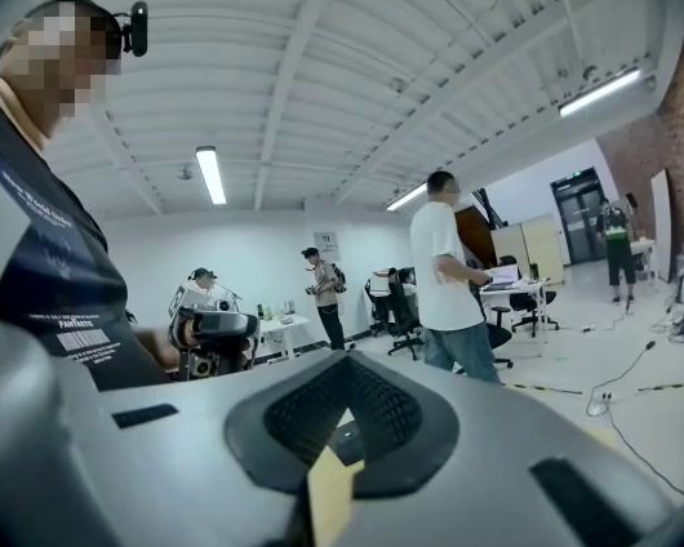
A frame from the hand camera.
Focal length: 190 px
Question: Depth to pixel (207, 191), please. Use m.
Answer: 2.629m

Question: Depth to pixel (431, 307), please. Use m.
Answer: 1.009m

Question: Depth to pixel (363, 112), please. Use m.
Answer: 1.716m

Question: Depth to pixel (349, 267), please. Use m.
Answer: 3.832m

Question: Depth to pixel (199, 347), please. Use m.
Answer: 0.218m

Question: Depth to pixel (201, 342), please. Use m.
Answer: 0.215m

